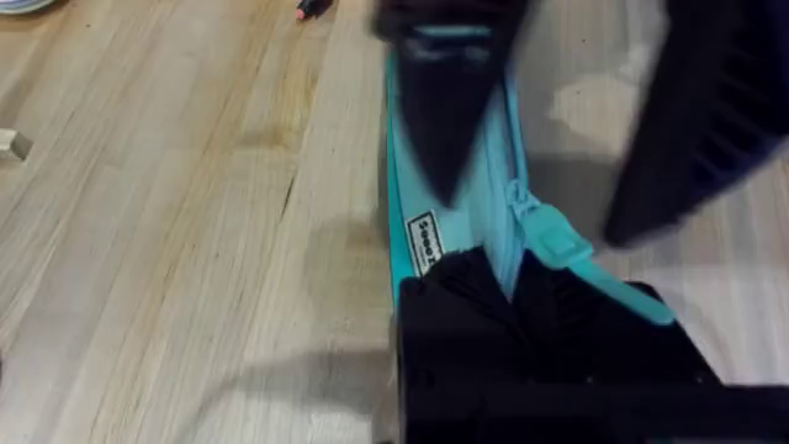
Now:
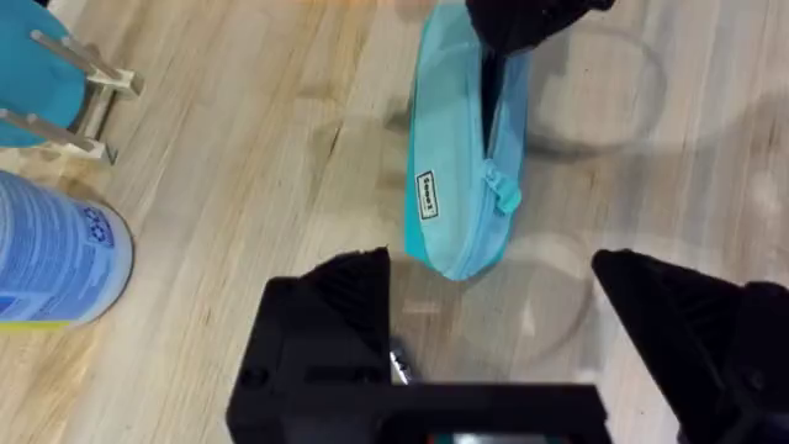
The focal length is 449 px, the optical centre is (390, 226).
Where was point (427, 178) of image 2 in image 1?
[424, 221]
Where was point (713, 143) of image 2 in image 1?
hidden
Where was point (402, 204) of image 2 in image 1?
[388, 261]
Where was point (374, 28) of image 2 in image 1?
[326, 65]
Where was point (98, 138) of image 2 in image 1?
out of view
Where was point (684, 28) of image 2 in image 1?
hidden
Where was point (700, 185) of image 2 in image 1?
[739, 207]
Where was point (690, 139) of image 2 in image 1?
hidden
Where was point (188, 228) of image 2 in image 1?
[84, 330]
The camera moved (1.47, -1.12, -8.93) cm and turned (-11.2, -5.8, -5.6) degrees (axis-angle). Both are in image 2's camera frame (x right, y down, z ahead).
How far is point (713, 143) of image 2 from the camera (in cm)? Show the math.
Same point in image 1: hidden, so can't triangulate
Depth by eye ~ 35.5 cm
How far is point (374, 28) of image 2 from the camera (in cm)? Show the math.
Same point in image 1: (326, 65)
Lens distortion: small
With the camera's turn undone = (326, 65) rotated by (11.2, 5.8, 5.6) degrees = (390, -45)
Disparity in y = -45 - 28 = -73 px
Pixels from centre = -45 - 226 = -271 px
Depth = (focal length * move down - pixels from centre * move ahead) / disparity = (449 * (-1.12) - (-271) * (-8.93)) / (-73) = (-502.88 - 2420.03) / (-73) = -2922.91 / (-73) = 40.0 cm
